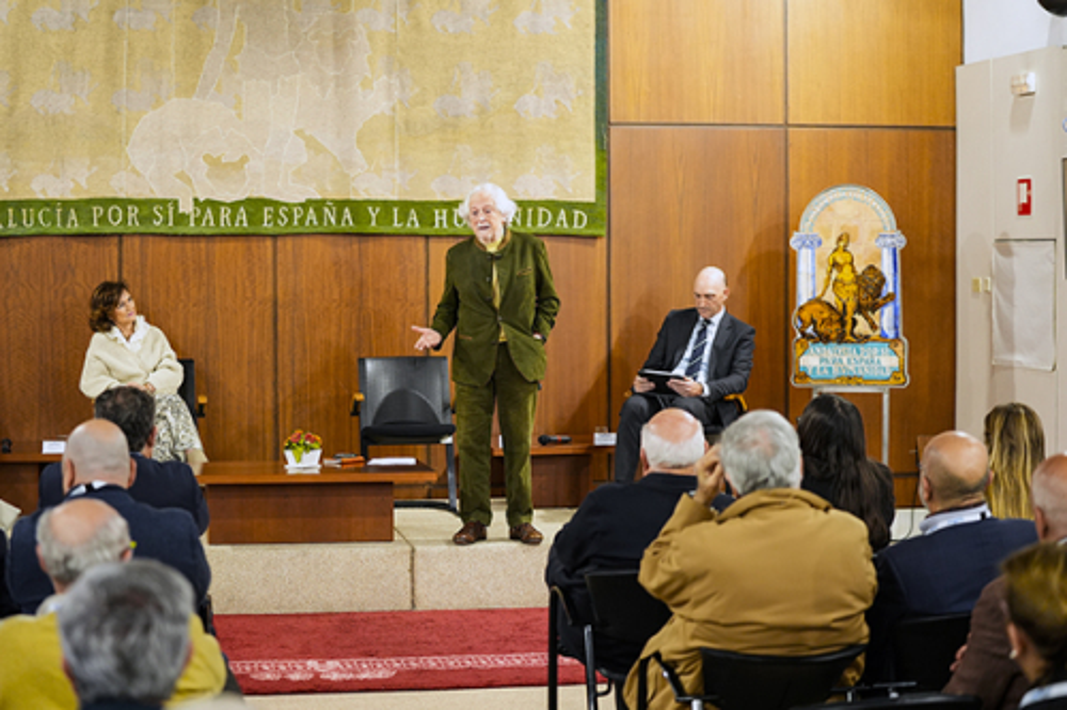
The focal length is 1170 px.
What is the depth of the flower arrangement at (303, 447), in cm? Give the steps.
Edges: (284, 447), (321, 447)
True span ~ 18.1 cm
Span in pixels = 321 - 284 = 37 px
Distance = focal length * true span / span in pixels = 1170 * 18.1 / 37 = 572.4 cm
